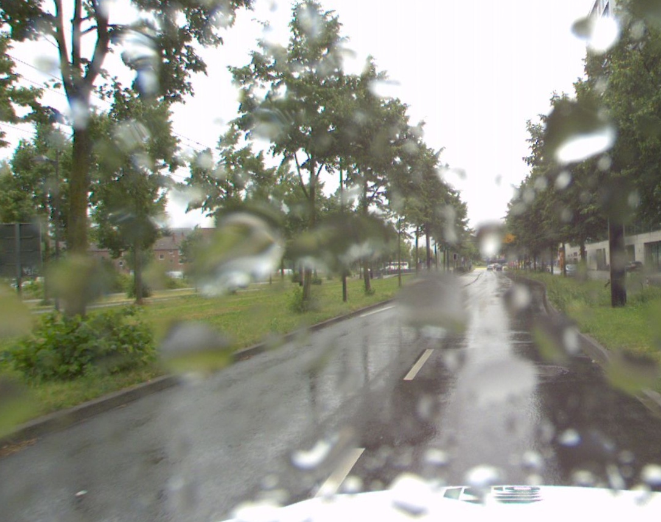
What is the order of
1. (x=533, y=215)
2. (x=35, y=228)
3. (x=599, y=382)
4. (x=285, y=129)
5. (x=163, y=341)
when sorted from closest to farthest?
(x=599, y=382) → (x=163, y=341) → (x=285, y=129) → (x=35, y=228) → (x=533, y=215)

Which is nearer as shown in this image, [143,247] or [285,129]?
[285,129]

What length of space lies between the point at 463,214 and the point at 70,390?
60674mm

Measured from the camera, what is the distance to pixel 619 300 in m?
15.9

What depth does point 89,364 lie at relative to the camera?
8881 mm

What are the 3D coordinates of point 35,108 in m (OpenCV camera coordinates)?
(-4.05, -2.18, 10.00)

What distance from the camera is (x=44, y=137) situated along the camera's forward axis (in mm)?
44850

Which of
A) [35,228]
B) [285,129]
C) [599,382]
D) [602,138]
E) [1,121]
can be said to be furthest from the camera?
[35,228]

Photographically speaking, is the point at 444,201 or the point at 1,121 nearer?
the point at 1,121

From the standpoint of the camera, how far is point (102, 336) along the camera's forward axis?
856cm

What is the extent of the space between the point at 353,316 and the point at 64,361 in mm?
10412

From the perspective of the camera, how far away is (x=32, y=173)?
142 feet

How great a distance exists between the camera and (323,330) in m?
14.4

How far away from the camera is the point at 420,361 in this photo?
9.22 m

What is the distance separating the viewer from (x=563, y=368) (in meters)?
8.02

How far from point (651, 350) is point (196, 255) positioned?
2283 inches

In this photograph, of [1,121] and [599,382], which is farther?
[1,121]

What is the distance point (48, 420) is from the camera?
21.5 feet

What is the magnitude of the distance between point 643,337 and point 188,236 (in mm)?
57604

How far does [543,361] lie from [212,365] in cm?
509

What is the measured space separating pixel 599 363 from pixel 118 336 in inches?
267

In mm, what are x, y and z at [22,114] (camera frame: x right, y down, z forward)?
(-4134, -2053, 9812)

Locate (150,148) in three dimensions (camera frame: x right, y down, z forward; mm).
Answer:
(-7707, -5119, 30190)
